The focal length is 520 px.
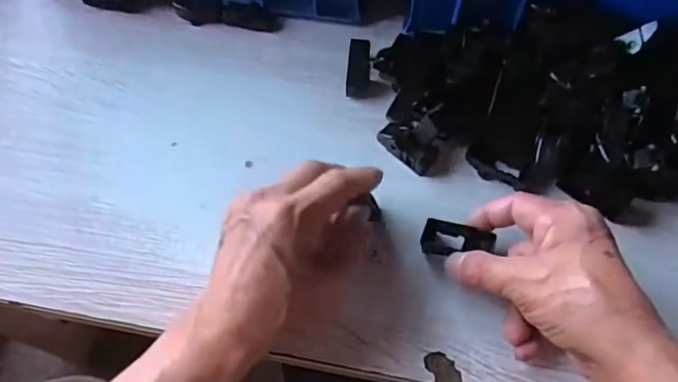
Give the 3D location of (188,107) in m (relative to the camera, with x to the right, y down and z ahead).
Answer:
(-0.127, -0.071, 0.440)

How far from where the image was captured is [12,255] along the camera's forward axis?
0.381 metres

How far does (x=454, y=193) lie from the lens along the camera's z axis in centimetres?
40.1

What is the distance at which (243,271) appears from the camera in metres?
0.308

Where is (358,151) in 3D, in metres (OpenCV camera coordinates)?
(0.016, -0.032, 0.422)

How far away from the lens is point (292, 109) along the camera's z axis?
0.442 metres

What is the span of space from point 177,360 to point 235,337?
36 millimetres

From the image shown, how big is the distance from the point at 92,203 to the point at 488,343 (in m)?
0.311

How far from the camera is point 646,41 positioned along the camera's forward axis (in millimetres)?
381

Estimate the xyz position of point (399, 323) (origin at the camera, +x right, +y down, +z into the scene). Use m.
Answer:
(0.041, 0.090, 0.354)

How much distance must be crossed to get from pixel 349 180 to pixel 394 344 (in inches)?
4.54

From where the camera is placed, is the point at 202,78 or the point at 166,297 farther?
the point at 202,78

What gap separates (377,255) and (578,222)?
0.446ft

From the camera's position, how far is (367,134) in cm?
42.8

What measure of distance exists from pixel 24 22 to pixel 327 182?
377mm

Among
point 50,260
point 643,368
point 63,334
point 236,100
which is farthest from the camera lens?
point 63,334

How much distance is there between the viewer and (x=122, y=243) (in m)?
0.390

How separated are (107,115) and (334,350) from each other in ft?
0.887

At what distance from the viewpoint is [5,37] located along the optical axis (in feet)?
1.609

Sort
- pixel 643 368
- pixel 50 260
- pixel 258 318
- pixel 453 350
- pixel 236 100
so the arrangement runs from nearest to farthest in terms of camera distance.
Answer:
1. pixel 643 368
2. pixel 258 318
3. pixel 453 350
4. pixel 50 260
5. pixel 236 100

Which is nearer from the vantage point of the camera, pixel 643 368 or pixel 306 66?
pixel 643 368

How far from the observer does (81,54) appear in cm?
47.0

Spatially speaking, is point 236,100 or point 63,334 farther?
point 63,334
